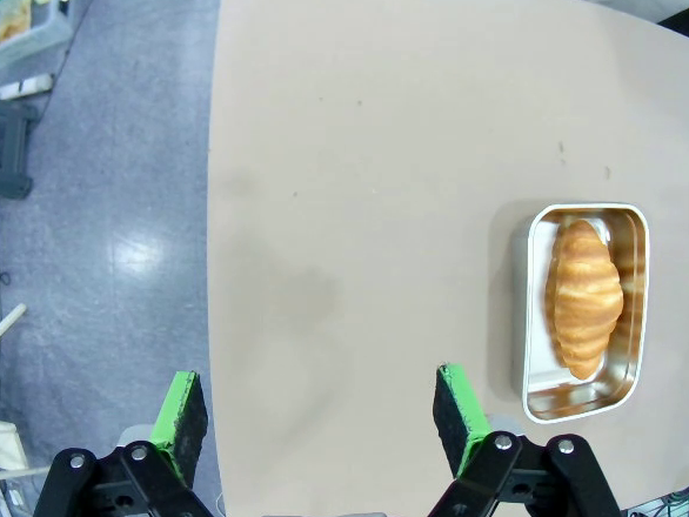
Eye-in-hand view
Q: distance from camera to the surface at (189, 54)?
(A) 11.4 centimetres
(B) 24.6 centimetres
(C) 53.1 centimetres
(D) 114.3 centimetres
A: (D) 114.3 centimetres
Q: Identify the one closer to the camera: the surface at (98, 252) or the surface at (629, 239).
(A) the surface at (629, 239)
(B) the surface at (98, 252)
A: (A) the surface at (629, 239)
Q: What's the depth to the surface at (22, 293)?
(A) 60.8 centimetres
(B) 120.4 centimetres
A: (B) 120.4 centimetres
